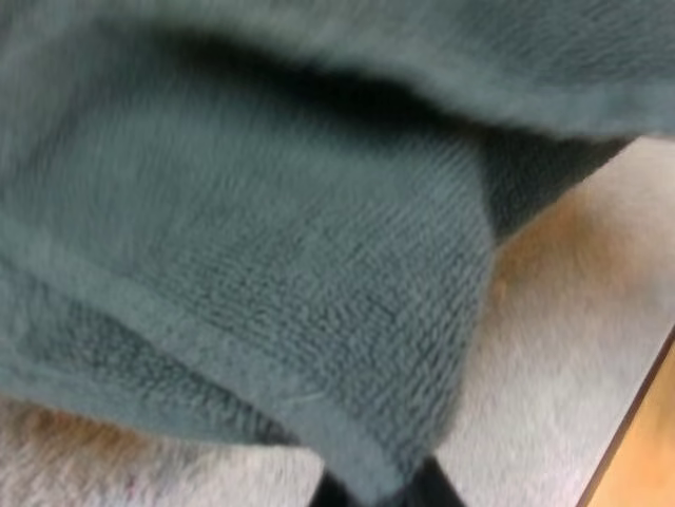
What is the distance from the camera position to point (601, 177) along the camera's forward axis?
0.305 m

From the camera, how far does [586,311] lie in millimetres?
285

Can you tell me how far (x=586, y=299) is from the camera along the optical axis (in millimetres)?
286

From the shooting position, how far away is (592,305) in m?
0.288

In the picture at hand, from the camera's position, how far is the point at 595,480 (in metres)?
0.276

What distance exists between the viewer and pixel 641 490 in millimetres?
298

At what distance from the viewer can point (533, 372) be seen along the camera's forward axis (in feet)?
0.841

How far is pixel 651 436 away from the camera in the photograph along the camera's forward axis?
309mm

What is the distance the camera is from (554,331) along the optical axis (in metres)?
0.268
